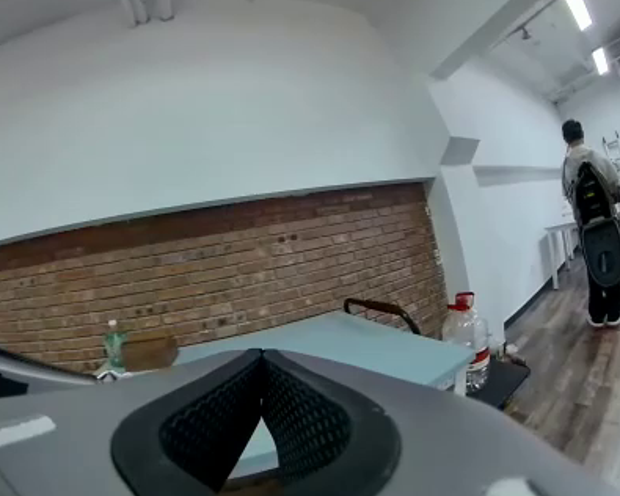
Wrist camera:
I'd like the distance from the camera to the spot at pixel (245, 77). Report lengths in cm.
110.4
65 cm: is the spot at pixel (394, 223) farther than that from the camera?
yes
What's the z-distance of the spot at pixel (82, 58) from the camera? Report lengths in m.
0.740
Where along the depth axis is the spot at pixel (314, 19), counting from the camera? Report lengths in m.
1.388
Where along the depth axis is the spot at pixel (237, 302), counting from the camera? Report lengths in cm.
109.5
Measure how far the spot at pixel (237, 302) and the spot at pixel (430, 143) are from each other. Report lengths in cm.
157.3
